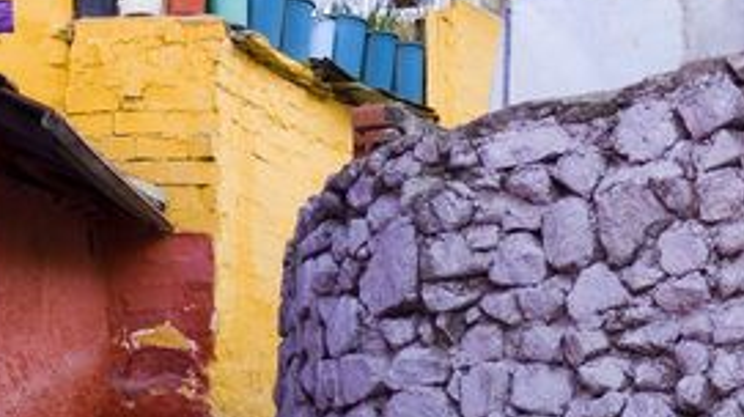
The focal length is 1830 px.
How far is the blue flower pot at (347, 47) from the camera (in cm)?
893.8
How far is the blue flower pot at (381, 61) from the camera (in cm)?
913.3
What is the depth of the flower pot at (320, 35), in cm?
886.7
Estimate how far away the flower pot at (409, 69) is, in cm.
931.2
